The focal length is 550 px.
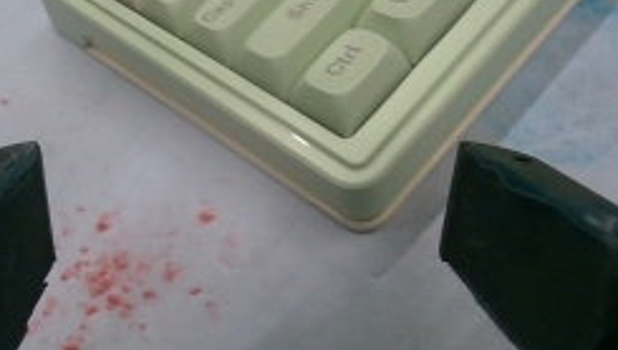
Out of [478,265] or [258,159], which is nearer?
[478,265]

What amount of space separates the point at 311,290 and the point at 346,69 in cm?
5.1

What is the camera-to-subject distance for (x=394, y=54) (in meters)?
0.125

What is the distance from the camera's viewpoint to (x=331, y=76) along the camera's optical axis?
12.3 centimetres

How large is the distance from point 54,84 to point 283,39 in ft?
0.332

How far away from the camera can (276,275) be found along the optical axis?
0.439 ft

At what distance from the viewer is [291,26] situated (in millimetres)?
132

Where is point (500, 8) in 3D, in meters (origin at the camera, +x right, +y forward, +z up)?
(0.041, 0.132, 0.037)

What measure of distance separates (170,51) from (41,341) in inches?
3.38

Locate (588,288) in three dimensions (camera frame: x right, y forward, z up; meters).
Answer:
(0.036, 0.077, -0.015)

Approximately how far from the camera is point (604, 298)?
0.248ft

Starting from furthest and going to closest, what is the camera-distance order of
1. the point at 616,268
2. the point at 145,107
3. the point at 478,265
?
the point at 145,107 > the point at 478,265 > the point at 616,268

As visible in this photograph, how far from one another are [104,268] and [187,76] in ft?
0.187

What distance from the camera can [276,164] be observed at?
138 millimetres

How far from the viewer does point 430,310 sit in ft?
0.403

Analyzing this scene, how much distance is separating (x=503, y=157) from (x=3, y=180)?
81mm

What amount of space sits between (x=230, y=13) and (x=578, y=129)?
86 mm

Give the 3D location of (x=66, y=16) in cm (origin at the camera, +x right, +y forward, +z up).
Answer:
(-8.0, 17.5, 5.3)

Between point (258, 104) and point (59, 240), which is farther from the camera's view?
point (59, 240)

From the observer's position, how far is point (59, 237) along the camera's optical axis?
0.499 feet

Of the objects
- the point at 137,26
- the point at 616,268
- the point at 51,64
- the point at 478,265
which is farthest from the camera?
the point at 51,64

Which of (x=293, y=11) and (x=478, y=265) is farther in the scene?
(x=293, y=11)

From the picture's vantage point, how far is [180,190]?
0.152 meters
